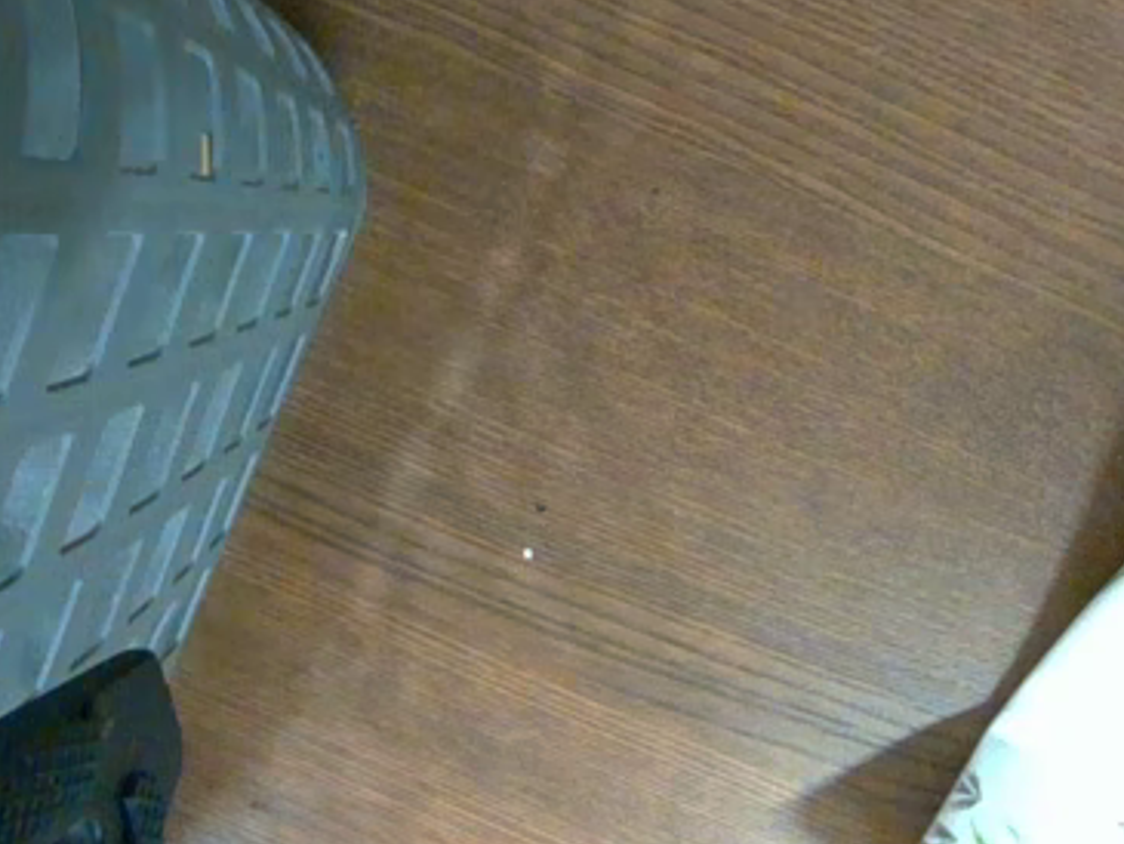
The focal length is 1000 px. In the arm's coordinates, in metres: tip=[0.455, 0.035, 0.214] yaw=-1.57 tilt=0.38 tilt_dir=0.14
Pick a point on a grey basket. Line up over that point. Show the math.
Grey basket: at (29, 204)
Spot straight below the gripper: (713, 399)
Offset right in the picture ≈ -0.084 m
Offset up in the picture ≈ 0.048 m
Picture right, in the arm's axes = (cos(yaw), sin(yaw)) = (cos(-1.57), sin(-1.57)) = (0.001, -1.000)
Picture up, in the arm's axes = (-sin(yaw), cos(yaw)) = (1.000, 0.001)
Move = offset right * picture right + offset up * picture up = -0.084 * (0.001, -1.000) + 0.048 * (1.000, 0.001) = (0.048, 0.084) m
New position = tip + move = (0.455, 0.035) + (0.048, 0.084) = (0.503, 0.119) m
Length of the move = sqrt(0.048^2 + 0.084^2) = 0.097 m
Already lined up (within 0.02 m)? 0.097 >= 0.02, so no
